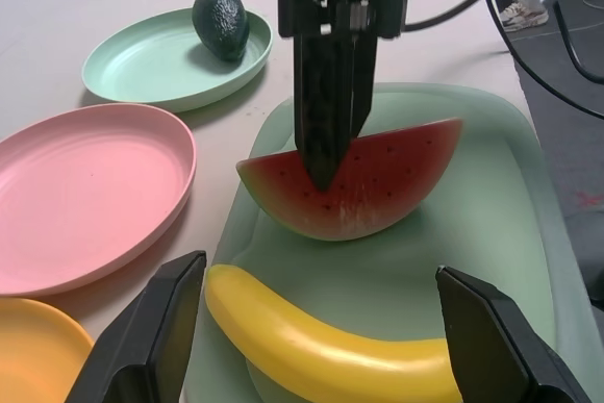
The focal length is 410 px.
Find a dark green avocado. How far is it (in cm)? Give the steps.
Location: (221, 26)
Endpoints: (197, 32), (248, 32)
Apparent span = 248 − 197 = 51 px
Physical span ≈ 5.3 cm
Distance from the camera = focal length × physical span ÷ apparent span = 410 × 5.3 ÷ 51 = 42.6 cm
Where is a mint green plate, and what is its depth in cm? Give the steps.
Location: (153, 69)
Endpoints: (84, 84), (273, 37)
Apparent span = √((273 − 84)² + (84 − 37)²) = 195 px
Physical span ≈ 19.7 cm
Distance from the camera = focal length × physical span ÷ apparent span = 410 × 19.7 ÷ 195 = 41.4 cm
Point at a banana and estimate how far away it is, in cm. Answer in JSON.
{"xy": [329, 360], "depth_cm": 18.0}
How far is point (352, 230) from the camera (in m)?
0.254
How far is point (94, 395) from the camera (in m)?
0.071
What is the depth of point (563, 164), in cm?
140.0
